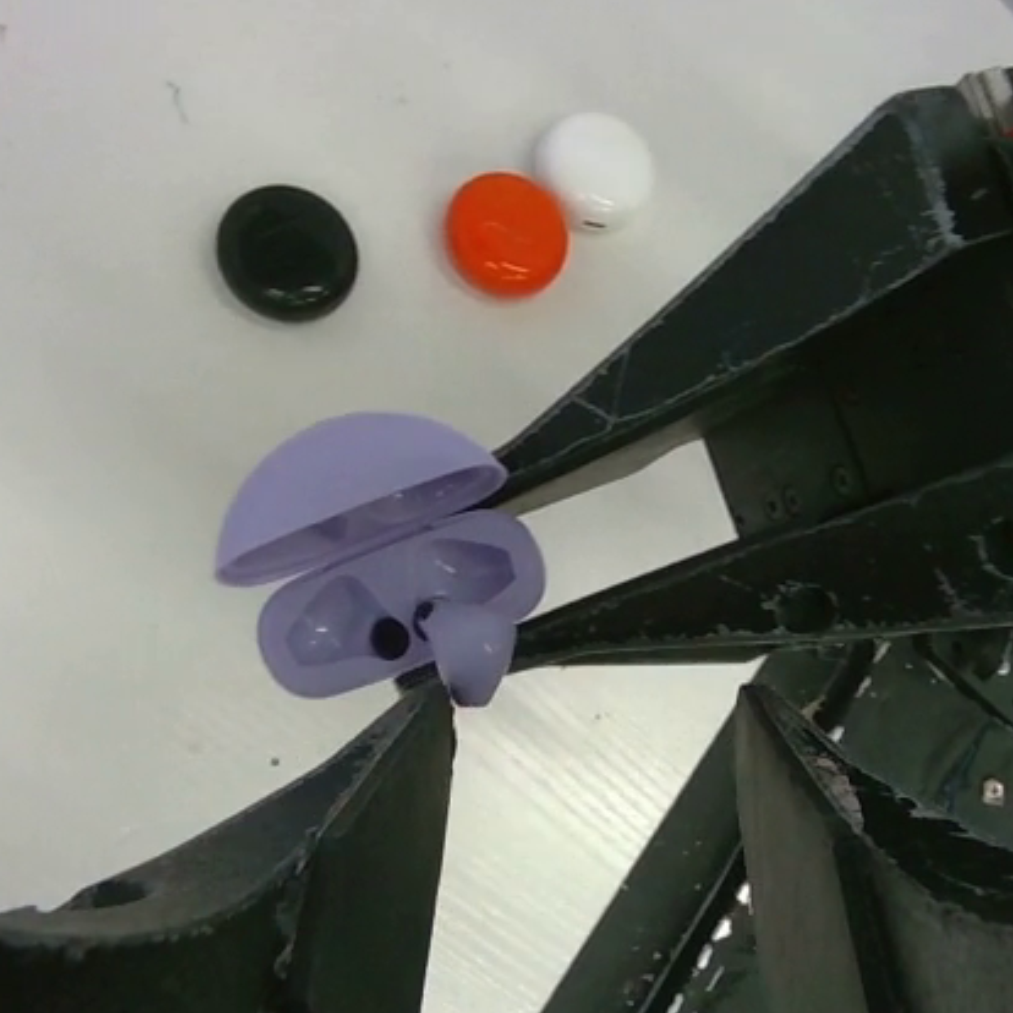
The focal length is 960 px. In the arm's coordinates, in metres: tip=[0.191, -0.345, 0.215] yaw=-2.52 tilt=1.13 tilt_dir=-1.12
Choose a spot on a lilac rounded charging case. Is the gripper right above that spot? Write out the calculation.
Lilac rounded charging case: pixel (353, 515)
Spot straight below the gripper: (401, 753)
Offset right in the picture: about -0.037 m
Offset up in the picture: about 0.026 m
Picture right, in the arm's axes = (cos(yaw), sin(yaw)) = (cos(-2.52), sin(-2.52)) = (-0.813, -0.582)
Picture up, in the arm's axes = (-sin(yaw), cos(yaw)) = (0.582, -0.813)
Move = offset right * picture right + offset up * picture up = -0.037 * (-0.813, -0.582) + 0.026 * (0.582, -0.813) = (0.045, 0.000) m
New position = tip + move = (0.191, -0.345) + (0.045, 0.000) = (0.236, -0.345) m
Length of the move = sqrt(0.045^2 + 0.000^2) = 0.045 m
Lined up (within 0.02 m)? 0.045 >= 0.02, so no
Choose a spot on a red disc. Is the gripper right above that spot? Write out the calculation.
Red disc: pixel (505, 216)
Spot straight below the gripper: (401, 753)
Offset right in the picture: about 0.028 m
Offset up in the picture: about 0.199 m
Picture right, in the arm's axes = (cos(yaw), sin(yaw)) = (cos(-2.52), sin(-2.52)) = (-0.813, -0.582)
Picture up, in the arm's axes = (-sin(yaw), cos(yaw)) = (0.582, -0.813)
Move = offset right * picture right + offset up * picture up = 0.028 * (-0.813, -0.582) + 0.199 * (0.582, -0.813) = (0.093, -0.178) m
New position = tip + move = (0.191, -0.345) + (0.093, -0.178) = (0.284, -0.523) m
Length of the move = sqrt(0.093^2 + (-0.178)^2) = 0.201 m
Lined up (within 0.02 m)? 0.201 >= 0.02, so no
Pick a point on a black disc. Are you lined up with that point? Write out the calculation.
Black disc: pixel (282, 245)
Spot straight below the gripper: (401, 753)
Offset right in the picture: about -0.051 m
Offset up in the picture: about 0.173 m
Picture right, in the arm's axes = (cos(yaw), sin(yaw)) = (cos(-2.52), sin(-2.52)) = (-0.813, -0.582)
Picture up, in the arm's axes = (-sin(yaw), cos(yaw)) = (0.582, -0.813)
Move = offset right * picture right + offset up * picture up = -0.051 * (-0.813, -0.582) + 0.173 * (0.582, -0.813) = (0.142, -0.111) m
New position = tip + move = (0.191, -0.345) + (0.142, -0.111) = (0.333, -0.456) m
Length of the move = sqrt(0.142^2 + (-0.111)^2) = 0.180 m
Lined up (within 0.02 m)? 0.180 >= 0.02, so no
